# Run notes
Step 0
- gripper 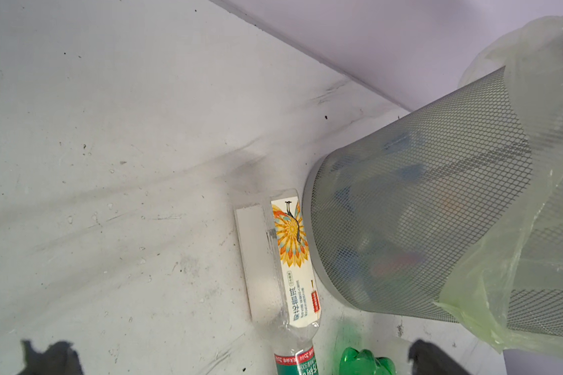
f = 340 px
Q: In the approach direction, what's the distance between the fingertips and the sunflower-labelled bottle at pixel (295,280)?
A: 17.8 cm
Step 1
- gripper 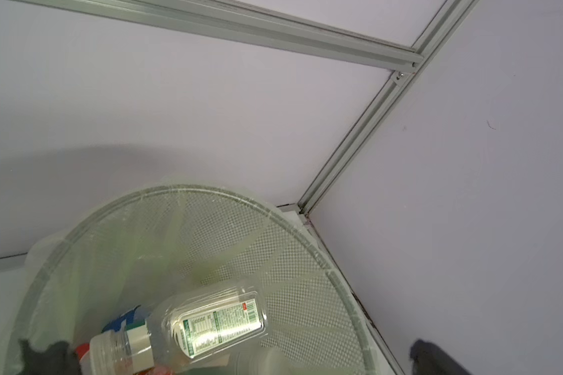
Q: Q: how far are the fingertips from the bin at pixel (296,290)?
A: 25.9 cm
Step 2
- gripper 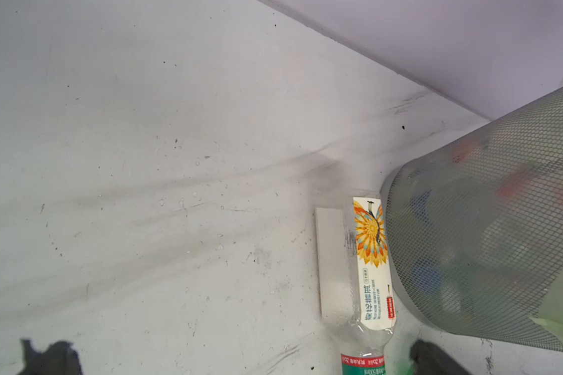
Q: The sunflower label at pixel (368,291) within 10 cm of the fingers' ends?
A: no
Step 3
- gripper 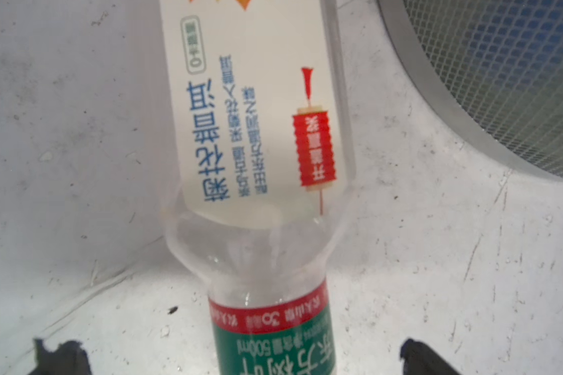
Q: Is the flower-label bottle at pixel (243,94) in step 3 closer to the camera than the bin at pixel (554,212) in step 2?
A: yes
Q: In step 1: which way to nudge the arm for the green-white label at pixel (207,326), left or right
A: left
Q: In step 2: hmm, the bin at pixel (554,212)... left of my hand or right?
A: right
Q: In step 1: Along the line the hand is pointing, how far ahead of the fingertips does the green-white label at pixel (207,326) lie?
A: 15.4 cm
